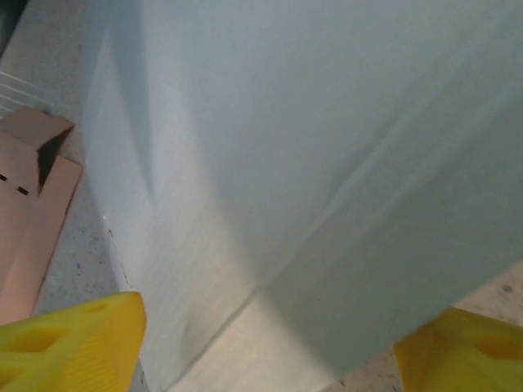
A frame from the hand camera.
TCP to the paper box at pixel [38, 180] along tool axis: 18.3 centimetres
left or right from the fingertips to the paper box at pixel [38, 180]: Left
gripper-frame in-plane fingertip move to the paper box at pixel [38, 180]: 20.2 centimetres left; 4.2 centimetres down
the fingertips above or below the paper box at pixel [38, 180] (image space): Below
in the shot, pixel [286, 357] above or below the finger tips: Below
